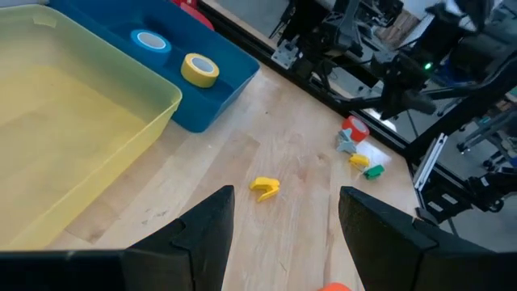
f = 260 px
For the yellow bin @ (x=89, y=105) versus the blue roll @ (x=153, y=44) in the camera frame, the vertical direction is down.
compared to the yellow bin @ (x=89, y=105), the yellow roll @ (x=199, y=69) is more to the right in this shot.
In the image, the sideways direction toward the blue roll @ (x=153, y=44) for the gripper is left.
